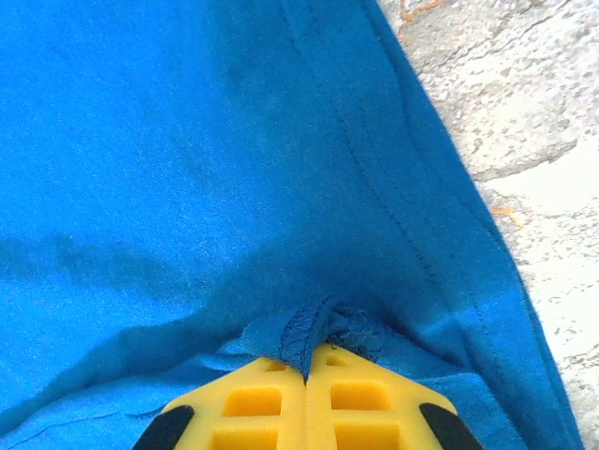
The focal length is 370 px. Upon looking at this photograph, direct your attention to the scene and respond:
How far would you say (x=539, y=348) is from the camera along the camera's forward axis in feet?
0.334

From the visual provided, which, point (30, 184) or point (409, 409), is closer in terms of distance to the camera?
point (409, 409)

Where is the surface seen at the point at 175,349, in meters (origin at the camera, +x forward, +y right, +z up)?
(0.134, -0.046, -0.046)

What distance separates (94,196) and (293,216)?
0.231 feet

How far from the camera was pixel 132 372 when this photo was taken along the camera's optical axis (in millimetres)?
144

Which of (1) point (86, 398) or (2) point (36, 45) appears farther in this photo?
(1) point (86, 398)

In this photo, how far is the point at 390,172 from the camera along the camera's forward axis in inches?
3.88

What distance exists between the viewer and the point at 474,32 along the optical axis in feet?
0.281

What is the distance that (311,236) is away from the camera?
109 millimetres

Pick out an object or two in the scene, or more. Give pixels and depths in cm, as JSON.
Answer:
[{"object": "stitched hem", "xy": [458, 267], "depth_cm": 10.0}, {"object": "fabric", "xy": [188, 169], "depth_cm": 11.2}]

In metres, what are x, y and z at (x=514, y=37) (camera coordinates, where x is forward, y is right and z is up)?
(0.084, 0.050, 0.044)

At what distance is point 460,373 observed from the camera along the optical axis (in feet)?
0.339

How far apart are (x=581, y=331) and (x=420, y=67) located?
0.084 meters

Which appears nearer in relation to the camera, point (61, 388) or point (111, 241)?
point (111, 241)

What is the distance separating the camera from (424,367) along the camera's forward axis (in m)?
0.104

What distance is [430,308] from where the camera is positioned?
0.105m

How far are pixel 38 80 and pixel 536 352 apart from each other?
0.561 ft

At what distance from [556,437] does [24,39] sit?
200 millimetres
